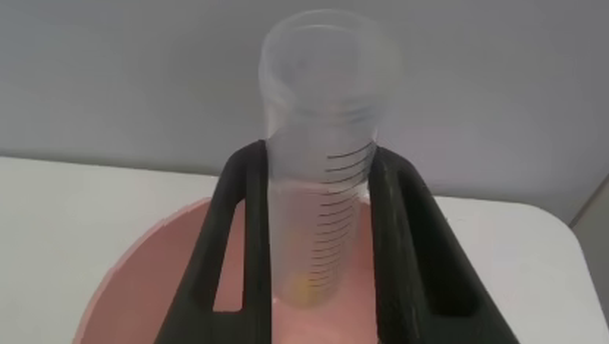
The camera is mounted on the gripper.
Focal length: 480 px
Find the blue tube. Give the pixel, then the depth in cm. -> I can't find the blue tube in this picture.
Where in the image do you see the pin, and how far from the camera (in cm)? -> I don't see the pin anywhere in the frame.
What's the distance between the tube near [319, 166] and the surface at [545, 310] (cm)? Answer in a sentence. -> I get 20.3 cm.
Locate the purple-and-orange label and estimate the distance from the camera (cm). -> I can't answer that: there isn't a purple-and-orange label in the photo.
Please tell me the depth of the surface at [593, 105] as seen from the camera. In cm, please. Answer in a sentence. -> The camera is 25.5 cm from the surface at [593, 105].
